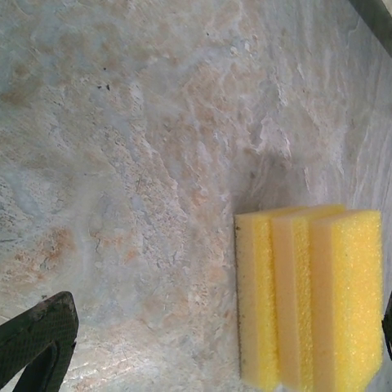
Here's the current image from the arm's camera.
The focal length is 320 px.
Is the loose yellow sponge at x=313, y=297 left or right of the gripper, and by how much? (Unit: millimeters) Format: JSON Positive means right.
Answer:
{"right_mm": 51}
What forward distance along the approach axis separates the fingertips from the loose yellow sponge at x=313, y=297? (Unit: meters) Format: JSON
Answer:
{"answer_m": 0.074}
